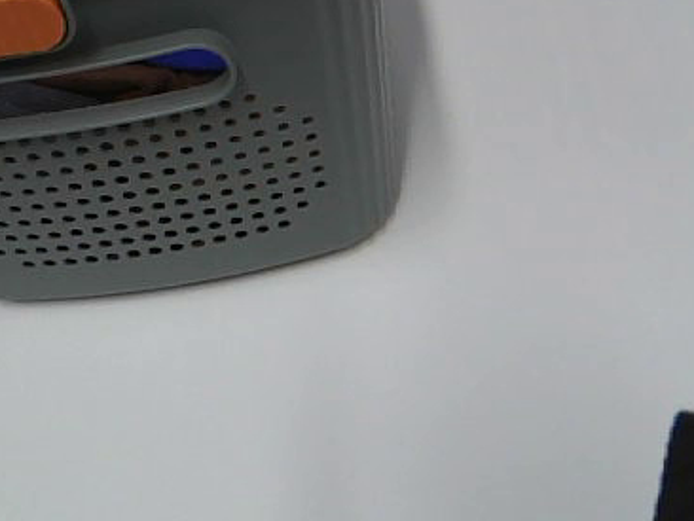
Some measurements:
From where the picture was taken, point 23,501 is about 0.40 m away.
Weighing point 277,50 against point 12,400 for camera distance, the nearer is point 277,50.
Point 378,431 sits 0.40 m from the camera.
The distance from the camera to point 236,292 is 0.46 m.
